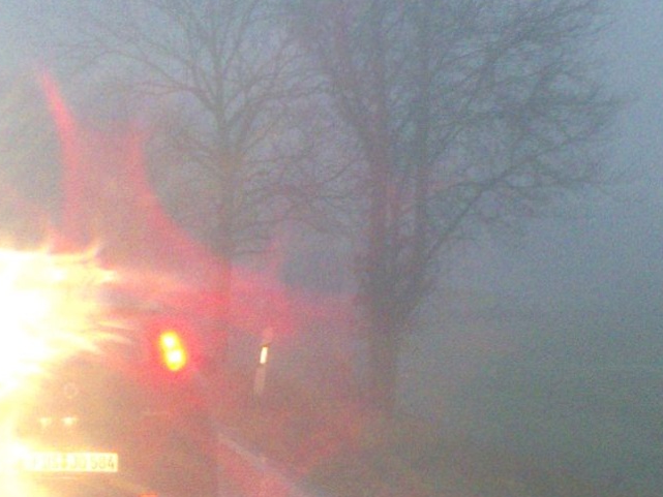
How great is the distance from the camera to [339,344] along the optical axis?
135ft

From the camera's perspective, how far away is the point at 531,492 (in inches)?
877

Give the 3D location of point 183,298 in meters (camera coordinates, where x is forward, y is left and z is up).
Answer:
(18.91, 0.79, -0.26)

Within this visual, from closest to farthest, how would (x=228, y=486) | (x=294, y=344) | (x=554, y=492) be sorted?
(x=228, y=486) → (x=554, y=492) → (x=294, y=344)

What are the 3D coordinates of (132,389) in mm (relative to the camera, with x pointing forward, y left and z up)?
(18676, 1048, -740)

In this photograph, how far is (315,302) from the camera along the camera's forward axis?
4103 cm

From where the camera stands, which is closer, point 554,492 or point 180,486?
point 180,486

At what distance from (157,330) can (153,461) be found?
2.34 feet

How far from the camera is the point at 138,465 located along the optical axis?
735 inches

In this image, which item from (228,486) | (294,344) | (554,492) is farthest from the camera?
(294,344)

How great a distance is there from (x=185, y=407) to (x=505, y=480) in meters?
5.66

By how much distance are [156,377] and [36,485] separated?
0.85m

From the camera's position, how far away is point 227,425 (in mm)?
18675

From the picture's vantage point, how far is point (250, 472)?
18.7 m

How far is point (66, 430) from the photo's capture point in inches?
733

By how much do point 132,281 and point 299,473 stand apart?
4.41ft

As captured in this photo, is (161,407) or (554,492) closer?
(161,407)

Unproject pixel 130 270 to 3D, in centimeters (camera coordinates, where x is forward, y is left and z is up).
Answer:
(1878, 106, -11)

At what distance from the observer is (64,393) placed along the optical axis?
61.2 ft

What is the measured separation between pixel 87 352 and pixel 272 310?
22.1 m

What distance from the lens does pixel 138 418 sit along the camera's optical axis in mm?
18655

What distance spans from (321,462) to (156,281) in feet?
4.25
